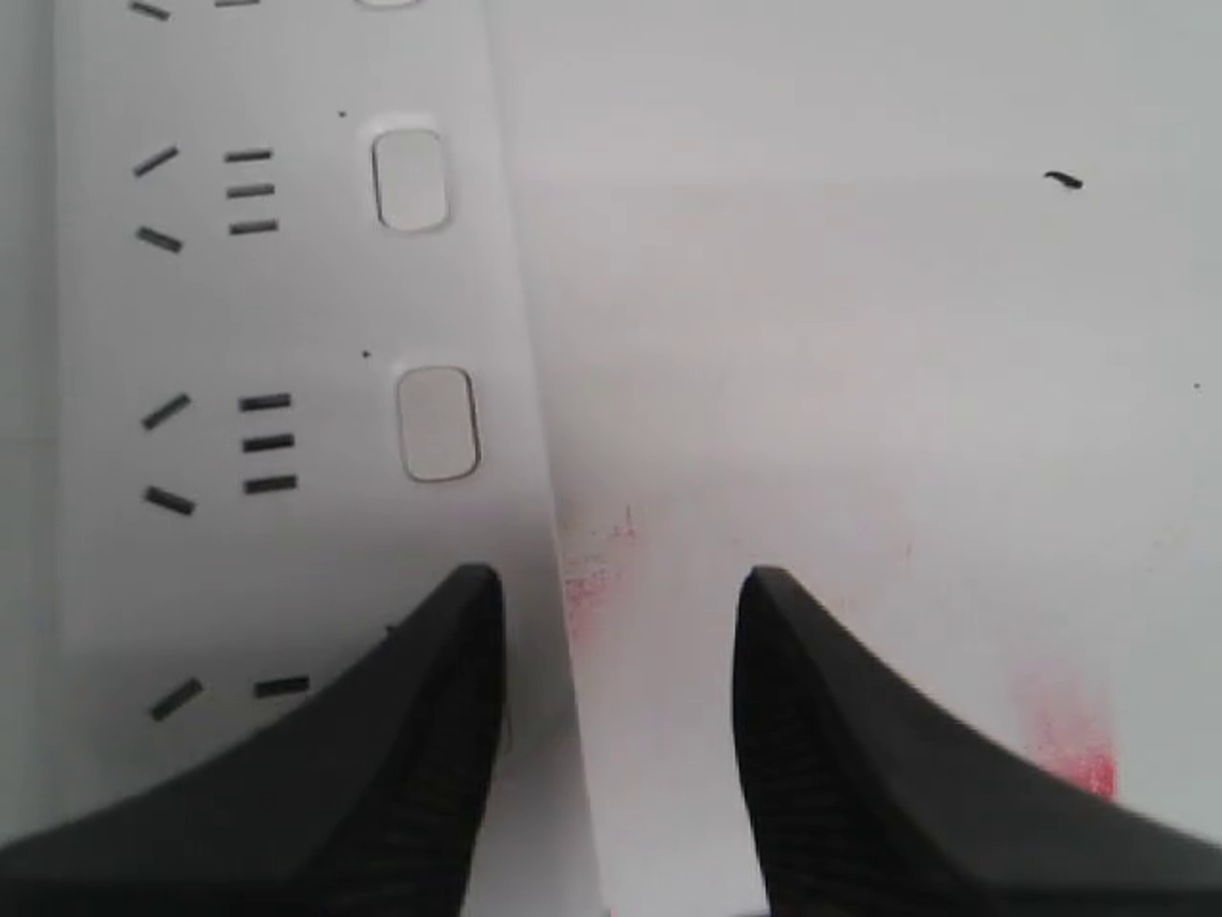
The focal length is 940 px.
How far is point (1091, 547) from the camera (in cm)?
18.9
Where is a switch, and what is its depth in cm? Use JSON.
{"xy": [409, 157], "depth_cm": 16.2}
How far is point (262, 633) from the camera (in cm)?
13.7
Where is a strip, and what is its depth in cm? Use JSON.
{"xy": [172, 409], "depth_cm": 14.7}
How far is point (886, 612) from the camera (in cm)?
18.3
